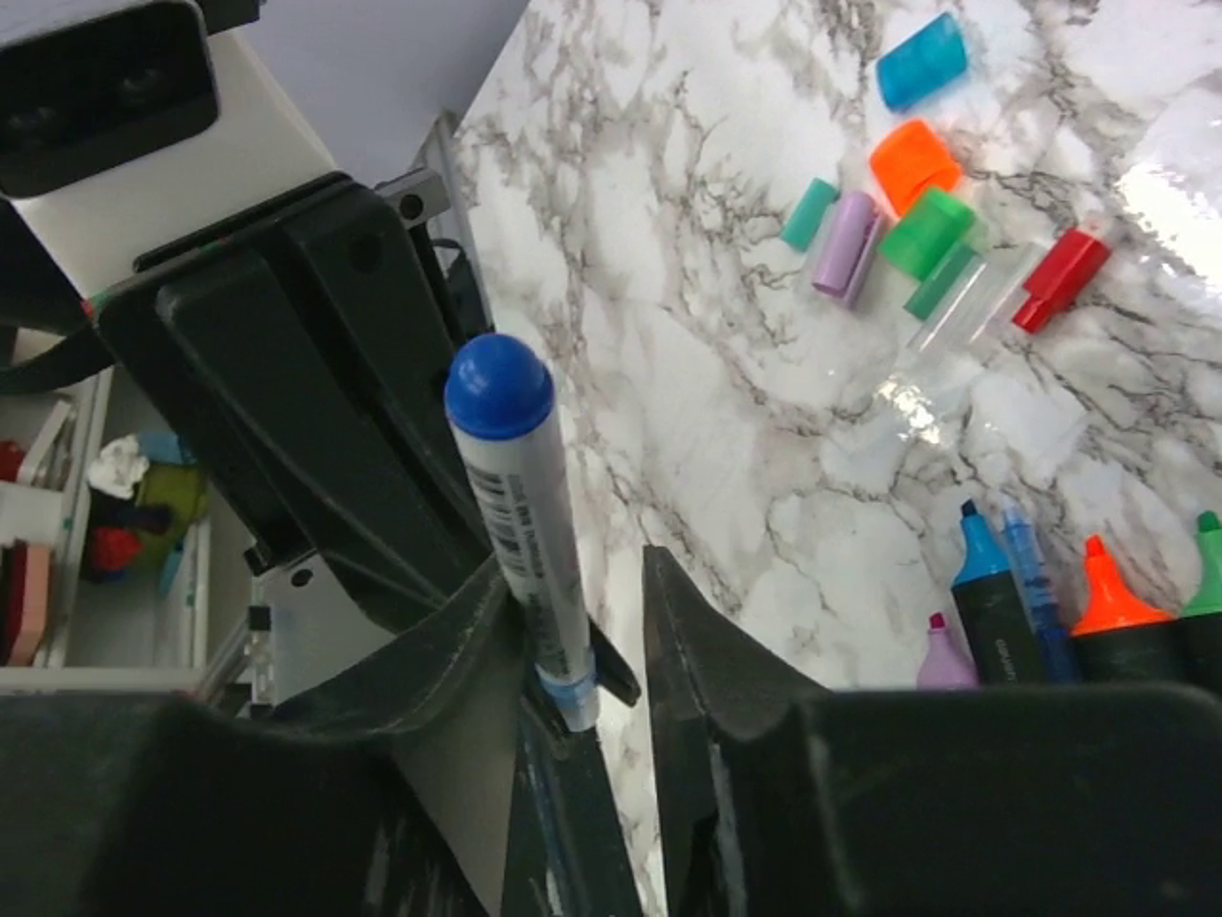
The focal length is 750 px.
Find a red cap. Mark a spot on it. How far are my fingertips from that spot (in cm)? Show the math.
Where the fingertips would meet: at (585, 561), depth ≈ 14.9 cm
Red cap: at (1075, 258), depth ≈ 23.5 cm
Forward = object depth - fingertip depth = 23.5 - 14.9 = 8.6 cm
Right of the fingertips ≈ 15.2 cm
Down from the fingertips ≈ -8.4 cm
Distance = sqrt(forward^2 + right^2 + down^2) = sqrt(8.6^2 + 15.2^2 + (-8.4)^2) = 19.4 cm
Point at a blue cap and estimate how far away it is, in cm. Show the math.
Location: (499, 386)
Opposite edges: (458, 352), (534, 428)
Apparent size = sqrt((534 - 458)^2 + (428 - 352)^2) = 107 px
Physical size ≈ 1.0 cm
Depth = focal length * physical size / apparent size = 750 * 1.0 / 107 = 7.0 cm
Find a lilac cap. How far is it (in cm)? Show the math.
Location: (854, 230)
Opposite edges: (830, 296), (866, 196)
Apparent size = sqrt((866 - 830)^2 + (296 - 196)^2) = 106 px
Physical size ≈ 4.1 cm
Depth = focal length * physical size / apparent size = 750 * 4.1 / 106 = 29.0 cm
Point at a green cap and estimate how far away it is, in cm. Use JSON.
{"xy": [940, 218], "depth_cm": 27.3}
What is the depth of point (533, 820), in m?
0.419
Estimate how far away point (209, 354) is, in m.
0.141
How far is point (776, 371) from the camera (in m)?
0.340
